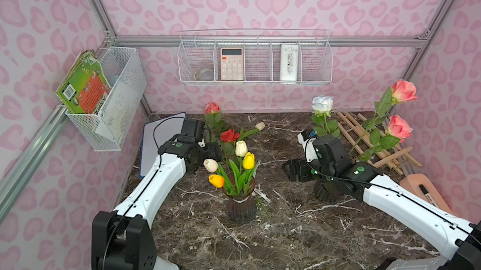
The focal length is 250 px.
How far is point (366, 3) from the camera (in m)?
0.89
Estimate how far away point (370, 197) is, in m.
0.54
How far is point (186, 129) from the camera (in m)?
0.68
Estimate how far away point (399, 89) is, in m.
0.70
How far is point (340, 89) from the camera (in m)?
1.18
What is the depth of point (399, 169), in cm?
101.3
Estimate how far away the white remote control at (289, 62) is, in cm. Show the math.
Endpoints: (289, 44), (289, 81)
Physical size ≈ 13.5 cm
Size in pixels = 81 - 44 = 37 px
Depth = focal length * physical size / size in pixels = 250 * 13.5 / 37 = 91.2 cm
